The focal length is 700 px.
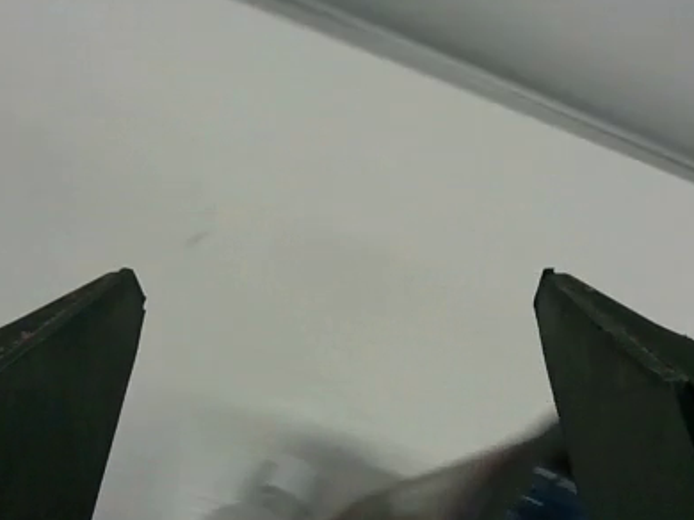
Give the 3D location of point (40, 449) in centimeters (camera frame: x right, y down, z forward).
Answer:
(-4.6, 2.8, 10.9)

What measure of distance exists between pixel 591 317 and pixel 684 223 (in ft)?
1.969

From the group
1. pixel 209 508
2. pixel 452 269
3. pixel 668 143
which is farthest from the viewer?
pixel 668 143

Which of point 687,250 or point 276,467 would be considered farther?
point 687,250

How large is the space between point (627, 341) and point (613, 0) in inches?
21.79

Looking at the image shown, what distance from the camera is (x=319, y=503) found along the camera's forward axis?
0.449m

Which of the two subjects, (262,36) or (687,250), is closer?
(262,36)

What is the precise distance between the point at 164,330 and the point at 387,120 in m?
0.251

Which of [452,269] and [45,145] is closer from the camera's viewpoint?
[45,145]

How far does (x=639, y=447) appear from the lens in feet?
0.324

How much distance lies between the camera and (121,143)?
1.610 feet

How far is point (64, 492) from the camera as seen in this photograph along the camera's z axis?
0.387 ft

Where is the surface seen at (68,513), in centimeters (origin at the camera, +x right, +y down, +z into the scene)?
(-4.6, 4.2, 12.0)

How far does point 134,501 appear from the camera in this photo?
415 mm

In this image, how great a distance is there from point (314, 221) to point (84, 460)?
15.70 inches

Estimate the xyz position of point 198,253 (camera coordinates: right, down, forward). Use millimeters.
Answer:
(-101, -5, 481)

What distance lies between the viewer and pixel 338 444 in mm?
467

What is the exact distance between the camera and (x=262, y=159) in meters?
0.523

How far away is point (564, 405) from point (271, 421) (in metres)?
0.344

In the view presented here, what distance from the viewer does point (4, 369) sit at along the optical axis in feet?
0.320

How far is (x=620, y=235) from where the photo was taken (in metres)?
0.614

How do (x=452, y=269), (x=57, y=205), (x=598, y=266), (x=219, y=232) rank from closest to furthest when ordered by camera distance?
(x=57, y=205) < (x=219, y=232) < (x=452, y=269) < (x=598, y=266)

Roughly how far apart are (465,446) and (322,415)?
105 mm
